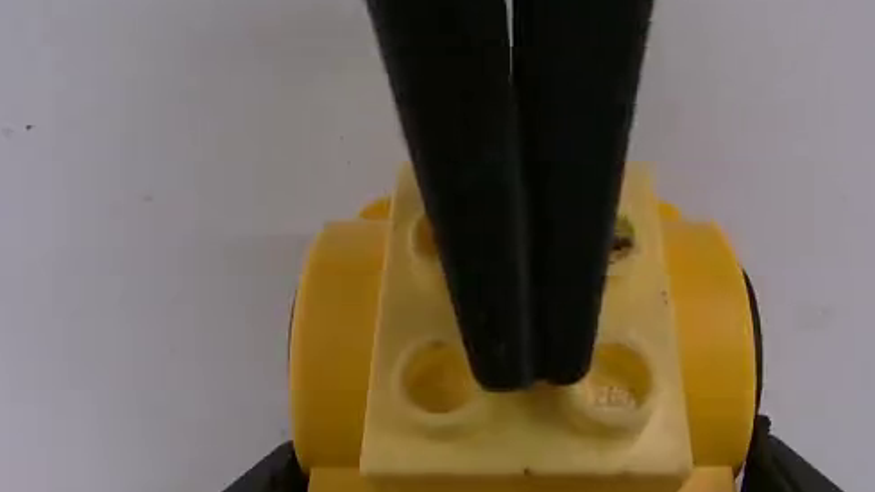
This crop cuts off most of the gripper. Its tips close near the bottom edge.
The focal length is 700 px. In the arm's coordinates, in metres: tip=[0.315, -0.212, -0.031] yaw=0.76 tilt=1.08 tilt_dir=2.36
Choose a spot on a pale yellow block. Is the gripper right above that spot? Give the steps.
Pale yellow block: pixel (521, 428)
Going straight down, the gripper lands at: (528, 478)
Offset right in the picture ≈ 0.000 m
Offset up in the picture ≈ -0.003 m
Picture right, in the arm's axes = (cos(yaw), sin(yaw)) = (cos(0.76), sin(0.76)) = (0.725, 0.689)
Picture up, in the arm's axes = (-sin(yaw), cos(yaw)) = (-0.689, 0.725)
Move = offset right × picture right + offset up × picture up = 0.000 × (0.725, 0.689) + (-0.003) × (-0.689, 0.725) = (0.002, -0.002) m
Target = tip + move = (0.315, -0.212) + (0.002, -0.002) = (0.317, -0.214) m
Distance to move = √(0.002² + (-0.002)²) = 0.003 m
Lined up (within 0.02 m)? 0.003 < 0.02, so yes
